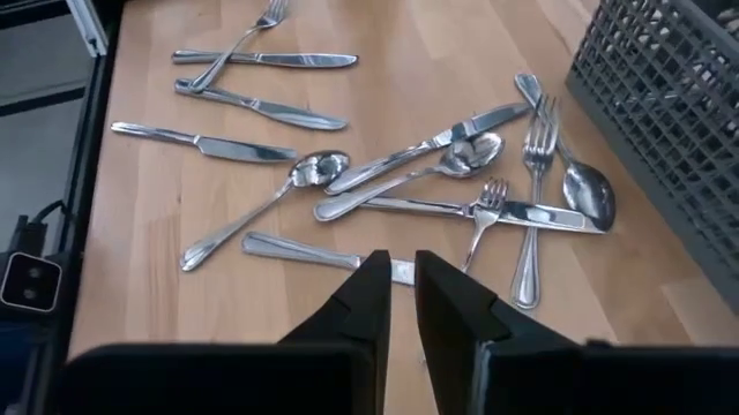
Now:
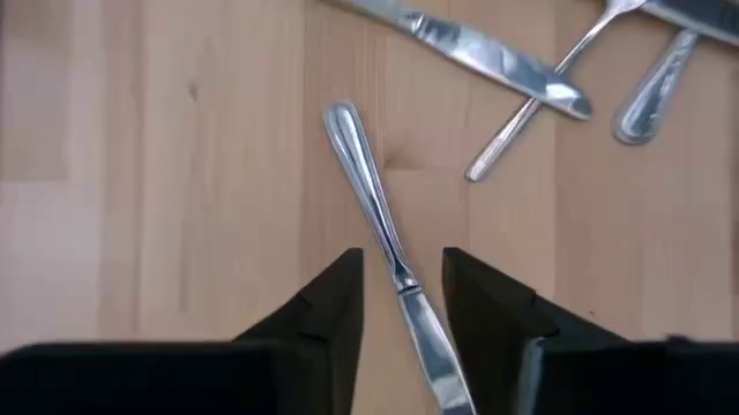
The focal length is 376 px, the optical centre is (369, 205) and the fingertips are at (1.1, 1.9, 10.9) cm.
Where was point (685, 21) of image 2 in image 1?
[527, 222]
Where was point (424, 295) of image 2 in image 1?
out of view
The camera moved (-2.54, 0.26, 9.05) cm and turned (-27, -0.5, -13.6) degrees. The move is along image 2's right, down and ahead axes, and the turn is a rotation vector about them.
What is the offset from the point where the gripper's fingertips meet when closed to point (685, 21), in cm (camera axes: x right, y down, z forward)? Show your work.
In image 1: (527, 222)
Lens distortion: small
Without the rotation = (527, 222) rotated by (27, 0.5, 13.6) degrees = (555, 78)
Disparity in x = 555 - 685 = -130 px
Pixels from centre = 555 - 369 = 186 px
Depth = (focal length * move right - pixels from centre * move ahead) / disparity = (376 * (-2.54) - 186 * 9.05) / (-130) = (-955.04 - 1683.3) / (-130) = -2638.34 / (-130) = 20.3 cm
Right of the camera: about 17.3 cm
Down from the camera: about -10.0 cm
Offset = (right, down, depth) - fingertips = (17.3, -10.0, 20.3) - (1.1, 1.9, 10.9) = (16.2, -11.9, 9.4) cm
Is that point where the fingertips would close? no
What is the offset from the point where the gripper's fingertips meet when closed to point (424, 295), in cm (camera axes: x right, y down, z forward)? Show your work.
In image 1: out of view, so can't triangulate
Depth: about 20.5 cm
Right of the camera = (x - centre x) * depth / focal length = (424 - 369) * 20.5 / 376 = 3.0 cm
Down from the camera = (y - centre y) * depth / focal length = (295 - 205) * 20.5 / 376 = 4.9 cm
Offset = (right, down, depth) - fingertips = (3.0, 4.9, 20.5) - (1.1, 1.9, 10.9) = (1.9, 3.0, 9.6) cm
Is that point where the fingertips would close? no
